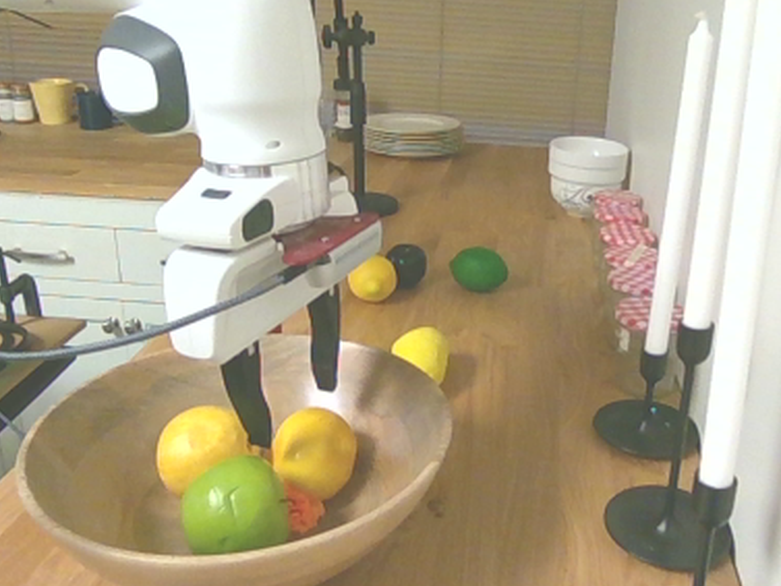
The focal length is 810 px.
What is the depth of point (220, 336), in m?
0.53
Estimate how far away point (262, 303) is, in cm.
57.0
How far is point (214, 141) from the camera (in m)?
0.55
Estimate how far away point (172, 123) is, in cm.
55.6
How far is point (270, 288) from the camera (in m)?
0.58
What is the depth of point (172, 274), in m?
0.53
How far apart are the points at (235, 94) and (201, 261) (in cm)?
11.1
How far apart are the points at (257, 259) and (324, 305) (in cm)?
10.6
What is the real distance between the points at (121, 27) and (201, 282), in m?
0.19
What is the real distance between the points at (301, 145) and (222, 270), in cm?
10.0
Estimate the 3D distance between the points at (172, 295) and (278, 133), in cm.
12.6
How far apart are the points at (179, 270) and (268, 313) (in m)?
0.08
